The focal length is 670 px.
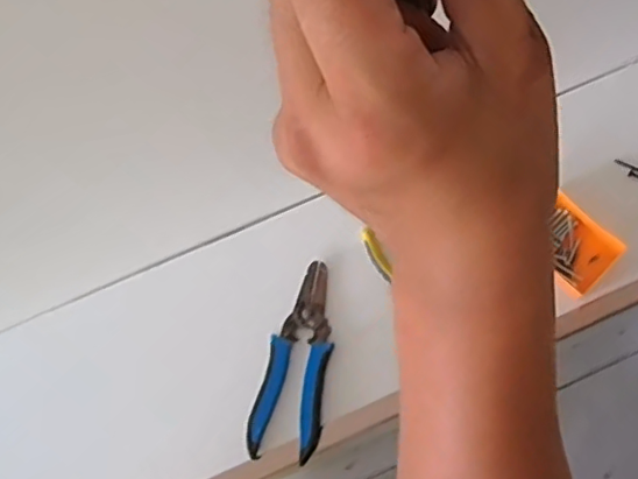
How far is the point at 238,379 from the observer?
0.757 m

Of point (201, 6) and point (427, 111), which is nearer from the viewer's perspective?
point (427, 111)

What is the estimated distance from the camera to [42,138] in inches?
34.05

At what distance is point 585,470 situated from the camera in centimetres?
72.5

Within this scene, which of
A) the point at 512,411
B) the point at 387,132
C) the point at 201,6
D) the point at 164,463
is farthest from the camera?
the point at 201,6

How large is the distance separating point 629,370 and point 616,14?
39.5 cm

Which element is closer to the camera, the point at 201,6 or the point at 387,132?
the point at 387,132

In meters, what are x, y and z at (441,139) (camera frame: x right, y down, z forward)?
(0.033, -0.027, 0.178)

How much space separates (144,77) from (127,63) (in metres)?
0.026

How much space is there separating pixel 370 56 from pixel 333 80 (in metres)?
0.013

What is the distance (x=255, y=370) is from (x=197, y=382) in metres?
0.062

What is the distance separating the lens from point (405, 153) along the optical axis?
0.177 metres

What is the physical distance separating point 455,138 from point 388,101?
0.023 metres

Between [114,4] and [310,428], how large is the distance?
56.6cm

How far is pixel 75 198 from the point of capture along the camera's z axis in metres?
0.872

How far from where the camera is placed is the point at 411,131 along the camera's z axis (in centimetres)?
17.4

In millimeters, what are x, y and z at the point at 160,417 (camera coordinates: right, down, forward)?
(-159, 182, 731)

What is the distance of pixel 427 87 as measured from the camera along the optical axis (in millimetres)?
174

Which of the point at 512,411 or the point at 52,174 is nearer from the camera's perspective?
the point at 512,411

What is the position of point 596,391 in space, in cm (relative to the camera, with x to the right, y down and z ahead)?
(31.8, 17.4, 74.1)

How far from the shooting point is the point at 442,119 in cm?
17.7

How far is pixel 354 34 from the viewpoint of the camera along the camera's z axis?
16.9 centimetres

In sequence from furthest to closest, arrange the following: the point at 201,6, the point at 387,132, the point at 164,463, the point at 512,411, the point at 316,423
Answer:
the point at 201,6
the point at 164,463
the point at 316,423
the point at 512,411
the point at 387,132
